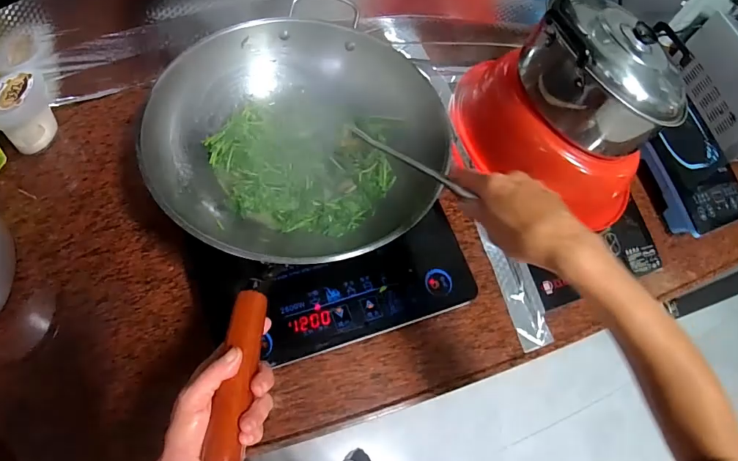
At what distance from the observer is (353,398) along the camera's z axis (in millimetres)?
506

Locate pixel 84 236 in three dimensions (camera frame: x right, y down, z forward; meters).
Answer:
(-0.378, -0.007, 0.520)

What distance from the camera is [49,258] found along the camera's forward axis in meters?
0.49

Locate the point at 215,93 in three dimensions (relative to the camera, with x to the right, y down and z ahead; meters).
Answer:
(-0.199, -0.190, 0.562)

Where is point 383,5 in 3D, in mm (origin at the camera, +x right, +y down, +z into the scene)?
(37, -493, 894)

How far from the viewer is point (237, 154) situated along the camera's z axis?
54.3 centimetres

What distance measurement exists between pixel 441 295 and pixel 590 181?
0.36 m

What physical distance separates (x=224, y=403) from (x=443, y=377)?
1.025ft

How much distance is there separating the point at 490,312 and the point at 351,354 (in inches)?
7.97

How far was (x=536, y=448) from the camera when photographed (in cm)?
134.0

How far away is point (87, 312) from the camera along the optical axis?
1.588 feet

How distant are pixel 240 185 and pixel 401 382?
30.9cm

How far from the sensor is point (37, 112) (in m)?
0.52

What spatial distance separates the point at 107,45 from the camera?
0.56 metres

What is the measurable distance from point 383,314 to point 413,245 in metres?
0.10

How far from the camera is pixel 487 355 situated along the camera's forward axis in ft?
1.87

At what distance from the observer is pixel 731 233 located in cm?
85.3
